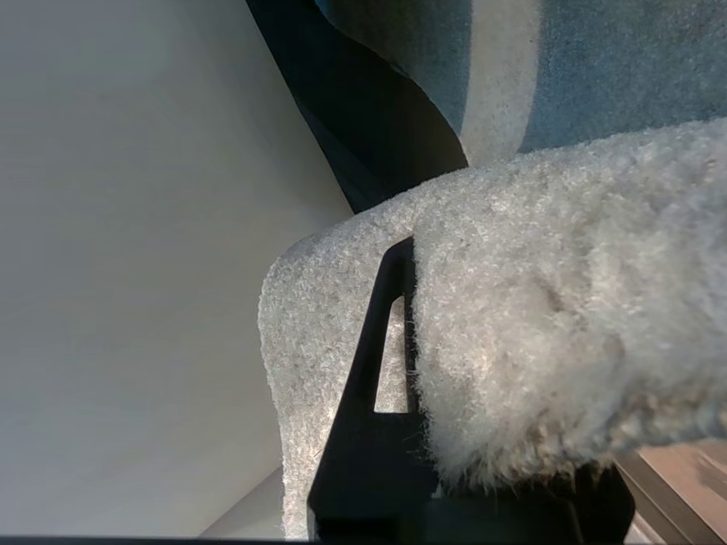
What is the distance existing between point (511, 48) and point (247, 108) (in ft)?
0.50

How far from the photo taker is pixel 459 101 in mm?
380

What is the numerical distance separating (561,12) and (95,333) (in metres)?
0.30

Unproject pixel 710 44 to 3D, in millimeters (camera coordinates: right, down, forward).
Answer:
(133, -87, 184)

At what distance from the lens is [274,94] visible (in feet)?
0.87

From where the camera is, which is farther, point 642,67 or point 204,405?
point 204,405

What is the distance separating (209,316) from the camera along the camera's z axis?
0.36m

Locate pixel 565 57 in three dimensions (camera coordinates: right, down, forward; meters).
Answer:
(0.105, -0.111, 0.256)

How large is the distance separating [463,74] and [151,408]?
0.34 meters

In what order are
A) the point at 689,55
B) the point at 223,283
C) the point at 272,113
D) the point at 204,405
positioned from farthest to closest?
the point at 204,405
the point at 223,283
the point at 272,113
the point at 689,55

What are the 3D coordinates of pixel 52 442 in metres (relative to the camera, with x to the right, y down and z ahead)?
(-0.202, 0.111, 0.345)

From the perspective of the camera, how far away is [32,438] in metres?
0.33

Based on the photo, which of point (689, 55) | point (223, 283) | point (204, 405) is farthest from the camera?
point (204, 405)

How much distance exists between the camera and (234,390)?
0.47 m

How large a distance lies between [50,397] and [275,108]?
21.7 centimetres

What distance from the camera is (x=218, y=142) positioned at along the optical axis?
25.8cm

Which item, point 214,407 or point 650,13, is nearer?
point 650,13

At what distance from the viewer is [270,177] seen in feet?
0.99

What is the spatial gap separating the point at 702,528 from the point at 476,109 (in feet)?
1.91

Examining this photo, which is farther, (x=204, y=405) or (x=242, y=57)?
(x=204, y=405)

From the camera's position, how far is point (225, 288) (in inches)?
13.69

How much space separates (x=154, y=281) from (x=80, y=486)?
22.3 cm

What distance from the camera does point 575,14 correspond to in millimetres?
232
